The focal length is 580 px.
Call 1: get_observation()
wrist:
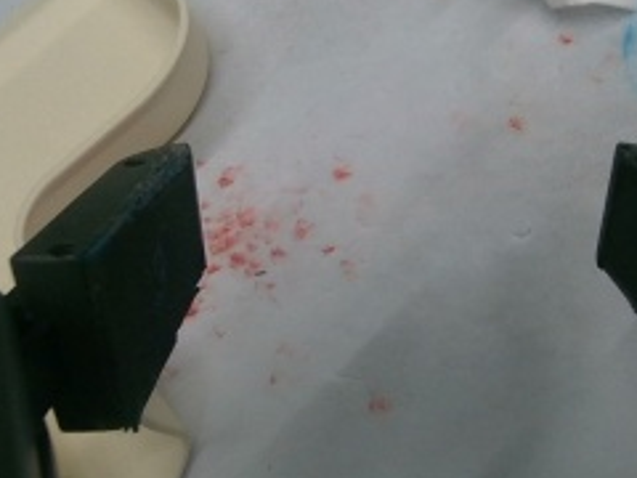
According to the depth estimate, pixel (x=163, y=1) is 0.18 m from the camera.
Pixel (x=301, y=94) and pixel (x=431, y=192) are 0.05 m apart.
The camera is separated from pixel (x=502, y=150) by 0.14 m.
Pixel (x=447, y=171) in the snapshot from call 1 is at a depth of 0.14 m.
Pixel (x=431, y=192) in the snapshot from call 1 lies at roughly 0.14 m from the camera.
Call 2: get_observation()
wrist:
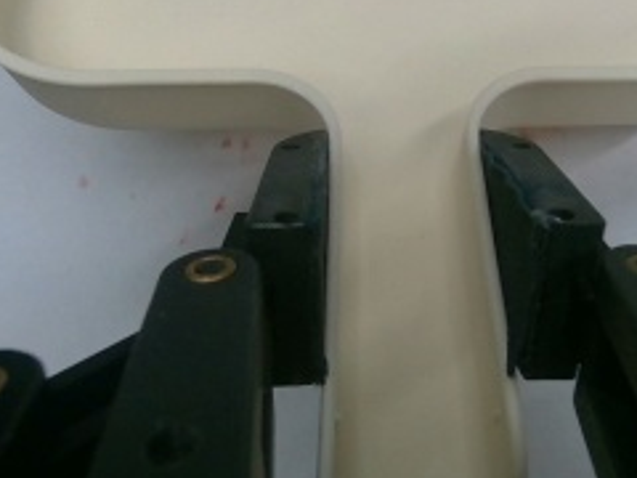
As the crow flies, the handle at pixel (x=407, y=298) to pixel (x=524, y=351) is 0.03 m.
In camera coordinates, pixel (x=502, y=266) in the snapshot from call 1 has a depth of 0.13 m.
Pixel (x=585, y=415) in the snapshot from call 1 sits 0.11 m from the camera.
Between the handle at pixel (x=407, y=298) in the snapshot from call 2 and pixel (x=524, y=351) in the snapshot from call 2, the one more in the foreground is pixel (x=524, y=351) in the snapshot from call 2.
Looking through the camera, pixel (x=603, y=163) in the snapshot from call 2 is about 0.14 m away.
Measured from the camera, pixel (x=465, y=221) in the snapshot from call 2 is 0.10 m away.
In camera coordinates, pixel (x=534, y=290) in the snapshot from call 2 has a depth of 0.07 m.
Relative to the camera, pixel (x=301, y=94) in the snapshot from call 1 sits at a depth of 0.16 m.
